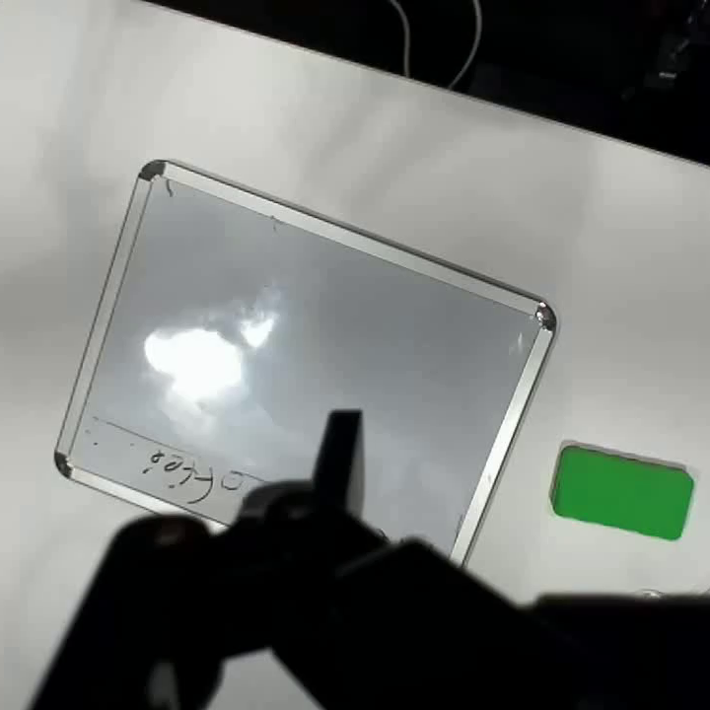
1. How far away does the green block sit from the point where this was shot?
The camera is 0.57m from the green block.
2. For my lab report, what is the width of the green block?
Close to 0.06m.
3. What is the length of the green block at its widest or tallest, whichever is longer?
close to 0.11m
